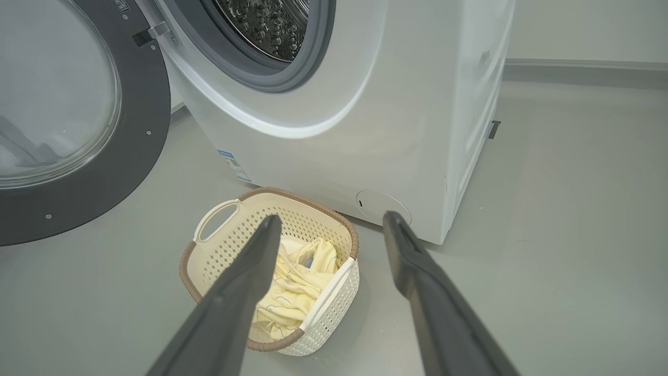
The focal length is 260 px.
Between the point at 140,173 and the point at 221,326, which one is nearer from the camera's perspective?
the point at 221,326

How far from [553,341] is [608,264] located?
16.9cm

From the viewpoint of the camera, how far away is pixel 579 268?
40.7 centimetres

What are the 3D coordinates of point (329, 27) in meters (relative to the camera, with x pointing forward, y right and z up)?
(0.298, -0.004, 0.185)

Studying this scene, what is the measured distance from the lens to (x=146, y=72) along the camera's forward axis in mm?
444

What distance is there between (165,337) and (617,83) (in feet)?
4.12

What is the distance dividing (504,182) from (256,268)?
0.62m

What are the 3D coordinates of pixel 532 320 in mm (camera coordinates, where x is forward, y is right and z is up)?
(376, 298, -200)

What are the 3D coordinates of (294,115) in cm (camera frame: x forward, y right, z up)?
(44.9, -6.7, 12.4)

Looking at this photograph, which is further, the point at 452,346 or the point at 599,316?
the point at 599,316

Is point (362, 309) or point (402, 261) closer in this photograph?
point (402, 261)

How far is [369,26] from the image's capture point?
26.3 cm

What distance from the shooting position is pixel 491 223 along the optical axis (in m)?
0.50

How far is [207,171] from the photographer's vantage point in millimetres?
898

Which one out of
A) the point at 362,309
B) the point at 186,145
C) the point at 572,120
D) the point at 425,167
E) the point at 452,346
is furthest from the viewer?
the point at 186,145

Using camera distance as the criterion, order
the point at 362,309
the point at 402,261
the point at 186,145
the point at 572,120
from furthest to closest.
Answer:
the point at 186,145 > the point at 572,120 > the point at 362,309 > the point at 402,261

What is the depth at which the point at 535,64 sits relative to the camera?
0.73 meters

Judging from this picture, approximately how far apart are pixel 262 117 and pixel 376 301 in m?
0.40

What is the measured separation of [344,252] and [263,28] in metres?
0.41

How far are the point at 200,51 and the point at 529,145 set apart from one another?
73.3 cm

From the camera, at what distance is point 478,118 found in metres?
0.43

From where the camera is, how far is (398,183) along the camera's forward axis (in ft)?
1.30

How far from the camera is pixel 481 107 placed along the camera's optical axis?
0.43m
